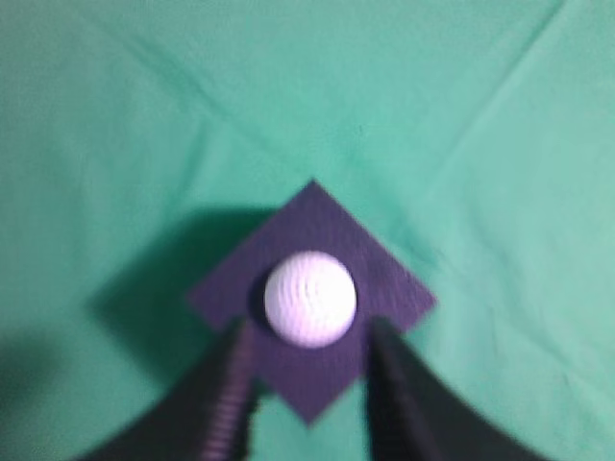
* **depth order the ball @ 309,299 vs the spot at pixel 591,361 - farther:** the spot at pixel 591,361
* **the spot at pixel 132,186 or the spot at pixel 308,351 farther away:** the spot at pixel 132,186
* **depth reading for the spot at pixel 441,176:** 12.3in
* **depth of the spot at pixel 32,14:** 12.8in
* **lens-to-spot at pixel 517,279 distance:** 11.9in
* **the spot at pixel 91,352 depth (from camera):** 11.6in
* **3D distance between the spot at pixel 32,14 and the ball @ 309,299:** 11.3in
